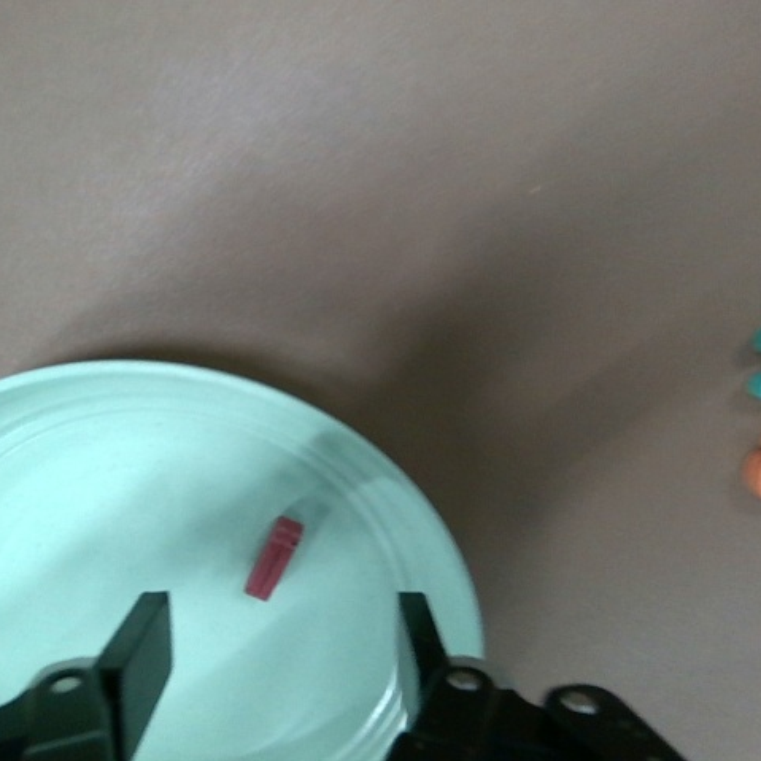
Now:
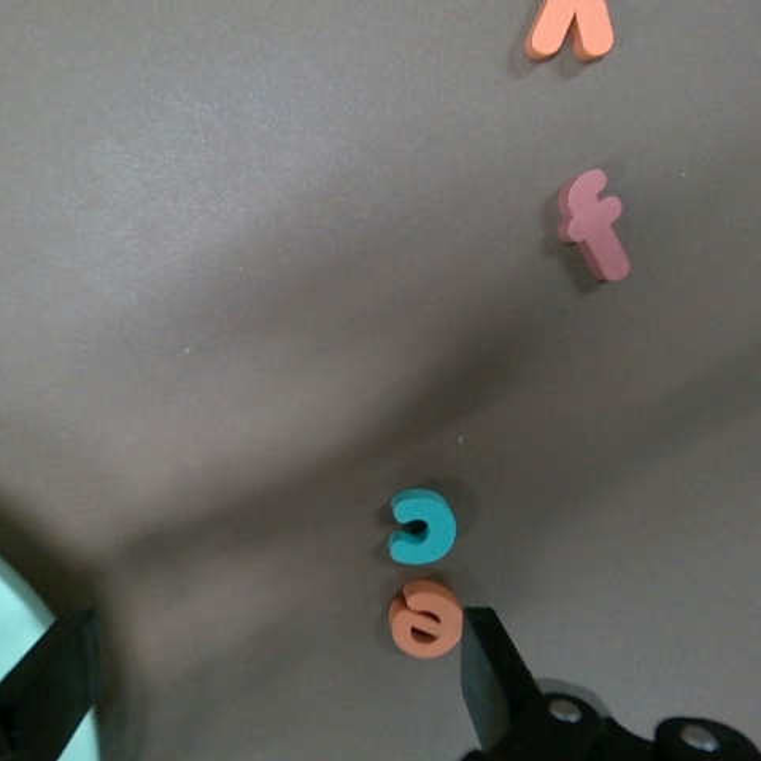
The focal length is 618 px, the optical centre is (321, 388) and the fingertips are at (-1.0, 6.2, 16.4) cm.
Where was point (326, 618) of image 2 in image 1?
[675, 482]
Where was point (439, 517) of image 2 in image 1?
out of view
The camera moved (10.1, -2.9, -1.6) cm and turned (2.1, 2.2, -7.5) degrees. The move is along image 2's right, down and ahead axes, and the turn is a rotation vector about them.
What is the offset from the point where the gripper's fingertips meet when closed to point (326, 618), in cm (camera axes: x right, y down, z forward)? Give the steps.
Same point in image 1: (675, 482)
Lens distortion: small
With the camera's turn undone = (675, 482) rotated by (-2.1, -2.2, 7.5) degrees = (630, 546)
Shift in x = 630 - 326 = 304 px
Pixels from centre = 630 - 321 = 309 px
Depth = (focal length · move right - pixels from centre · move ahead) / shift = (618 · 10.1 - 309 · (-1.6)) / 304 = (6241.8 - (-494.4)) / 304 = 6736.2 / 304 = 22.2 cm
Right of the camera = (x - centre x) · depth / focal length = (326 - 321) · 22.2 / 618 = 0.2 cm
Down from the camera = (y - centre y) · depth / focal length = (618 - 388) · 22.2 / 618 = 8.3 cm
From the fingertips = (right, down, depth) - fingertips = (0.2, 8.3, 22.2) - (-1.0, 6.2, 16.4) = (1.2, 2.1, 5.8) cm
Between the fingers? no
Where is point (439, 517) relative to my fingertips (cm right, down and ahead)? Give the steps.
Same point in image 1: out of view, so can't triangulate
Depth ≈ 20.1 cm
Right of the camera = (x - centre x) · depth / focal length = (439 - 321) · 20.1 / 618 = 3.8 cm
Down from the camera = (y - centre y) · depth / focal length = (517 - 388) · 20.1 / 618 = 4.2 cm
From the fingertips = (right, down, depth) - fingertips = (3.8, 4.2, 20.1) - (-1.0, 6.2, 16.4) = (4.8, -2.0, 3.7) cm
Between the fingers? no
